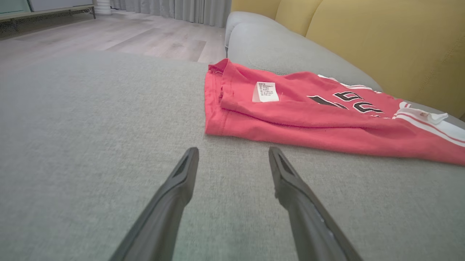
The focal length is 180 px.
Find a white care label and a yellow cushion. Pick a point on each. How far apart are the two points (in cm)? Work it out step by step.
White care label: at (265, 94), depth ≈ 23.3 cm
Yellow cushion: at (296, 10), depth ≈ 169.4 cm
Difference in the image plane ≈ 132.7 cm
Depth difference = 169.4 − 23.3 = 146.1 cm
Straight-line distance = √(difference in the image plane² + depth difference²) = √(132.7² + 146.1²) = 197.4 cm
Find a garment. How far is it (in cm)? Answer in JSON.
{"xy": [330, 115], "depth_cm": 22.5}
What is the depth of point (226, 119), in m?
0.187
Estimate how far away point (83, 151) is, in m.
0.152
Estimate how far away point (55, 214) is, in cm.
11.6
